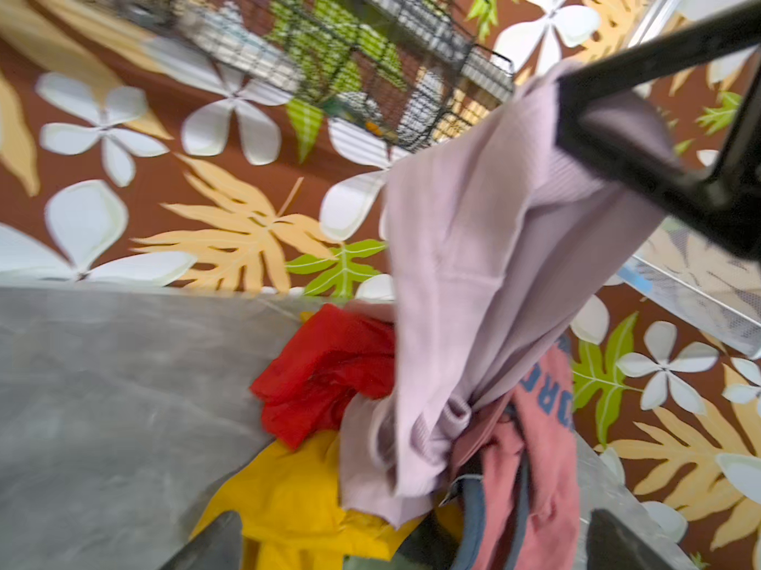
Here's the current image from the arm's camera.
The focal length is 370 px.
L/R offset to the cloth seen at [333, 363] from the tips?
0.078m to the left.
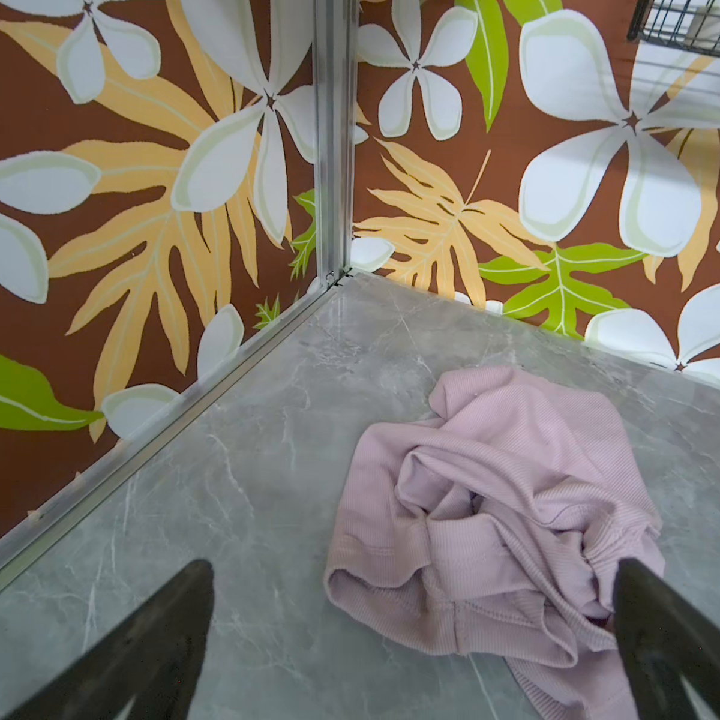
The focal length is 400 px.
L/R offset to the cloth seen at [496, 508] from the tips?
0.055m to the right.
